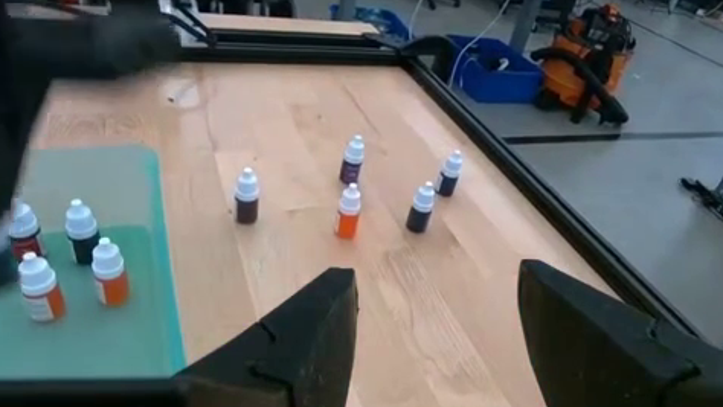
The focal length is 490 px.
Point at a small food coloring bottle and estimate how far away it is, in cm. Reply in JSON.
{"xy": [350, 205], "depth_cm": 40.1}
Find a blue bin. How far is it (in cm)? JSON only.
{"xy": [508, 86], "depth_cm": 277.2}
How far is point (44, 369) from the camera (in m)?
0.276
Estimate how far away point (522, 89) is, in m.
2.815
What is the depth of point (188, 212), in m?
0.405
